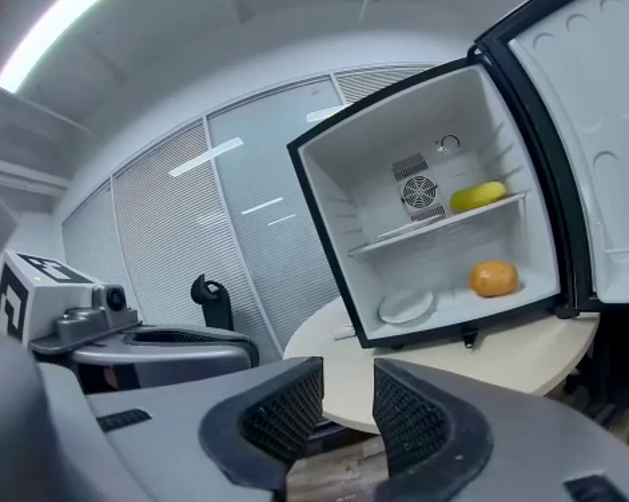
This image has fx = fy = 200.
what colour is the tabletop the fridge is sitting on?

The tabletop is a pale cream colour.

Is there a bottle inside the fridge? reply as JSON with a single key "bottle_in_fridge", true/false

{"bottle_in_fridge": false}

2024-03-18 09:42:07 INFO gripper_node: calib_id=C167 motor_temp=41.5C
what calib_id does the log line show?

The calib_id in the log line is C167.

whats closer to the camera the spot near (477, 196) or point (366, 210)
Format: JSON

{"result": "spot near (477, 196)"}

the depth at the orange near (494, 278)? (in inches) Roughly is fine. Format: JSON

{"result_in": 10}

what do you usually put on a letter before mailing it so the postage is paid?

A postage stamp

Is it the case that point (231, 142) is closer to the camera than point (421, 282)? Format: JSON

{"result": false}

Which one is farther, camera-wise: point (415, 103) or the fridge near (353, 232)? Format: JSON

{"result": "fridge near (353, 232)"}

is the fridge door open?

Yes, the fridge door is open.

